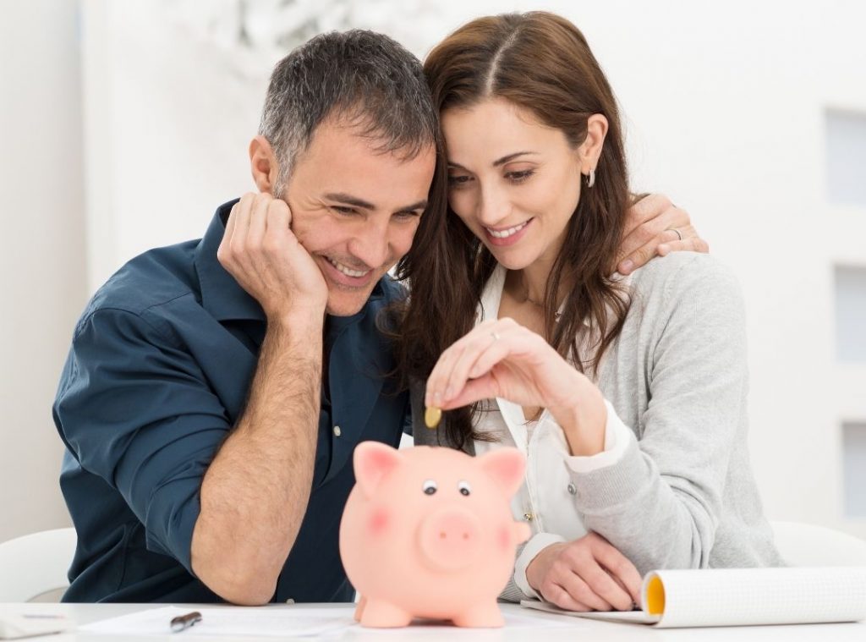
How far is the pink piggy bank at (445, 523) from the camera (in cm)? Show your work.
Edge pixels: (338, 534), (530, 534)
Actual size ≈ 14.6 cm
Size in the image = 530 - 338 = 192 px
Focal length ≈ 2120 px
Depth = focal length * actual size / size in the image = 2120 * 14.6 / 192 = 161.2 cm
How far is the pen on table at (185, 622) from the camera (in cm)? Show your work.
Edge pixels: (169, 626), (202, 617)
Actual size ≈ 2.7 cm
Size in the image = sqrt((202 - 169)^2 + (626 - 617)^2) = 34 px
Depth = focal length * actual size / size in the image = 2120 * 2.7 / 34 = 168.4 cm
